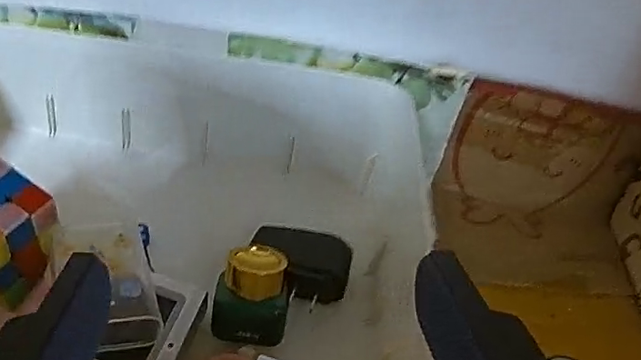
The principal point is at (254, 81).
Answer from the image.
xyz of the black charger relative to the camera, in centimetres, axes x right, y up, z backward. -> (2.3, -8.0, -30.3)
